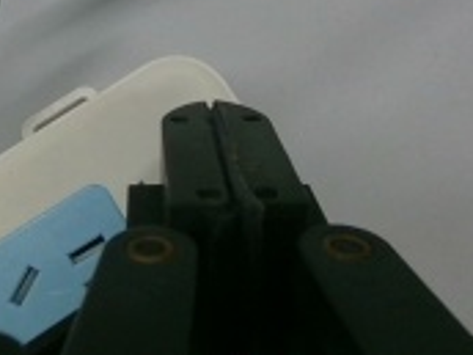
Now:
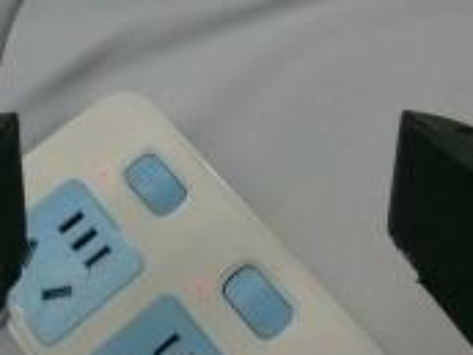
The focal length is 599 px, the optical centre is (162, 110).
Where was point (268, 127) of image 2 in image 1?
[377, 114]
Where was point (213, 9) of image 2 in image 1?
out of view
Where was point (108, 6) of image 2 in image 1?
out of view
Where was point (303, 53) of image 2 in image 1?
[448, 7]
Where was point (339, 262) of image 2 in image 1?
hidden
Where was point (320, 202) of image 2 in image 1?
[431, 234]
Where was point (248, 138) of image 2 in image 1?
[347, 126]
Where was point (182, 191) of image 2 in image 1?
hidden
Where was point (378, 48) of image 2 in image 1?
out of view
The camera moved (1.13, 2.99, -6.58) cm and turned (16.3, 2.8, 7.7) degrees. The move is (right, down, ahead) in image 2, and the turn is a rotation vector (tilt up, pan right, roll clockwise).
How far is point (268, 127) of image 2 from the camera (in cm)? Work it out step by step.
Same point in image 1: (377, 114)
Lens distortion: small
Without the rotation = (377, 114) rotated by (-16.3, -2.8, -7.7) degrees = (362, 259)
Shift in y = 259 - 127 = 132 px
Pixels from centre = 259 - 110 = 149 px
Depth = (focal length * move down - pixels from centre * move ahead) / shift = (599 * 2.99 - 149 * (-6.58)) / 132 = (1791.01 - (-980.42)) / 132 = 2771.43 / 132 = 21.0 cm
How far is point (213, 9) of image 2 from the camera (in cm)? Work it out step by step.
Same point in image 1: out of view, so can't triangulate
Depth by eye ≈ 23.3 cm
